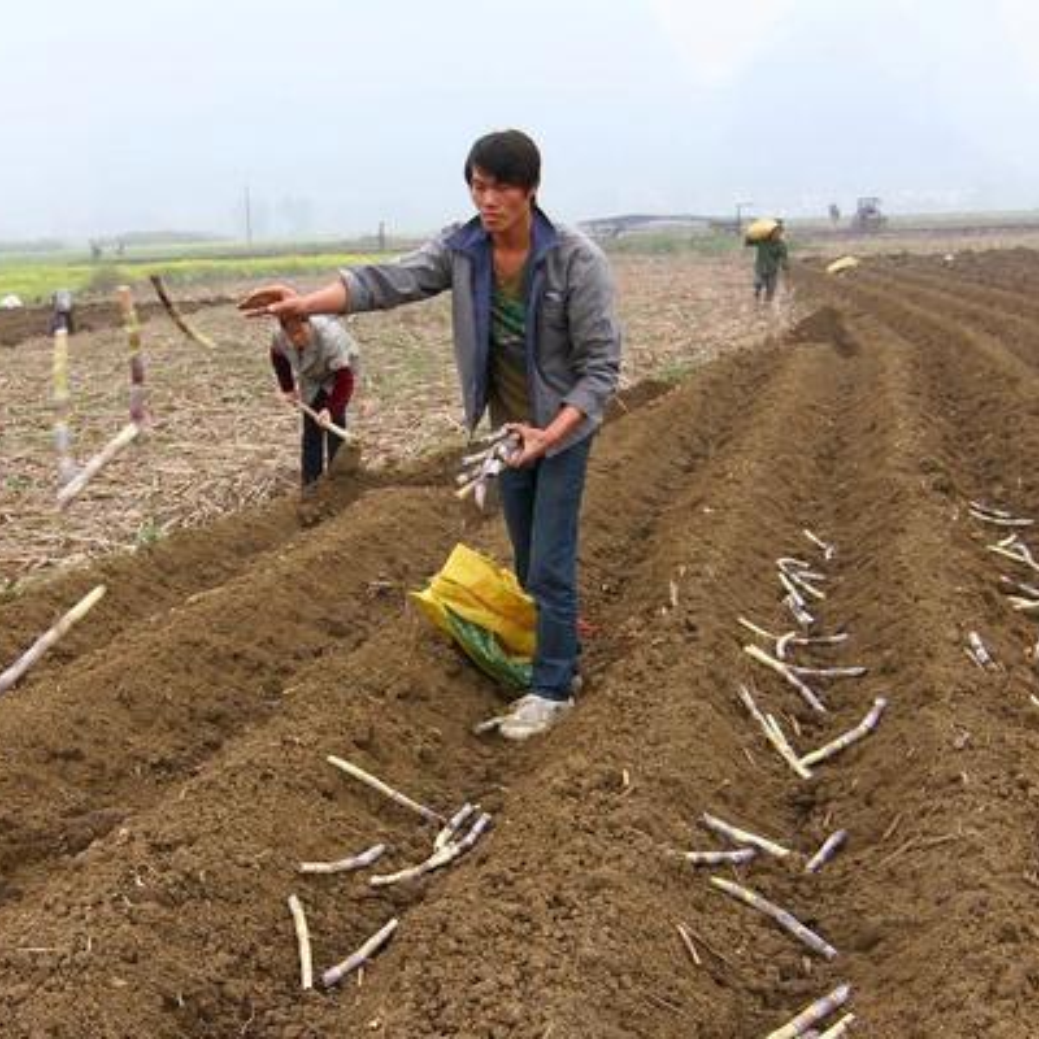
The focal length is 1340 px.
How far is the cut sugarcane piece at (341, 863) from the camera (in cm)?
429.3
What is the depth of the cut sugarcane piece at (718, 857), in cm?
419.5
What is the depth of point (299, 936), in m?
3.85
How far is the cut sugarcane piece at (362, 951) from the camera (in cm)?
378.1
